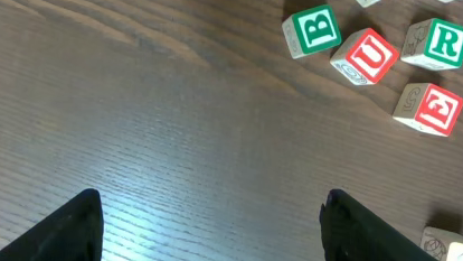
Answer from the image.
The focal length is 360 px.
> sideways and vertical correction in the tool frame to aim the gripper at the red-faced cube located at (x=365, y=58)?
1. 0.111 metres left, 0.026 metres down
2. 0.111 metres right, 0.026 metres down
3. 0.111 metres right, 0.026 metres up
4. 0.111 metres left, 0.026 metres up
2
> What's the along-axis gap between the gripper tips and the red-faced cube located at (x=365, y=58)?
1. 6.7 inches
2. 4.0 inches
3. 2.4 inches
1
